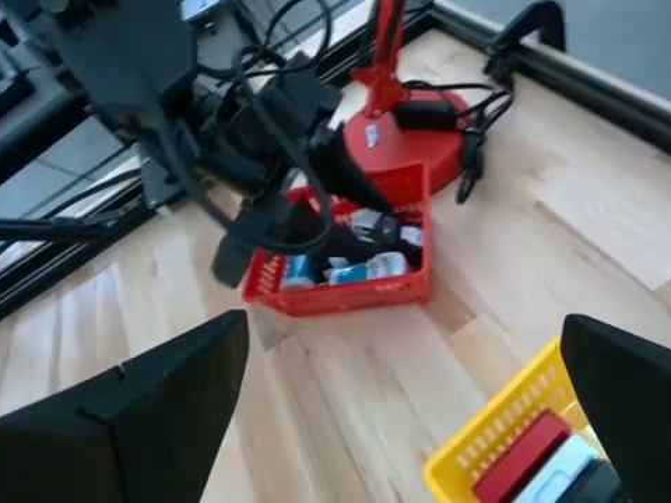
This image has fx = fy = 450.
The remaining forward travel before the fingers are even with the yellow basket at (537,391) is 0.112 m.
Relative to the gripper, the yellow basket is on the right.
In the wrist camera image, pointing straight at the yellow basket requires the gripper to move down.
